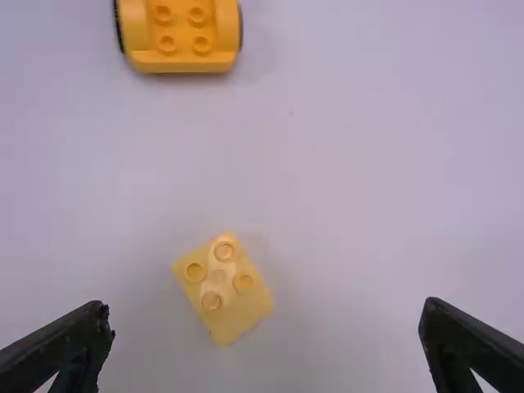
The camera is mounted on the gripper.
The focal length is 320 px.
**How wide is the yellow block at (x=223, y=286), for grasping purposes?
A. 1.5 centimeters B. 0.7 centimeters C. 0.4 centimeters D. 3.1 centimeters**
D

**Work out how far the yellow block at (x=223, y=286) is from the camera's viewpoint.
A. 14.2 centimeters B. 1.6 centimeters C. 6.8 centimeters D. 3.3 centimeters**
A

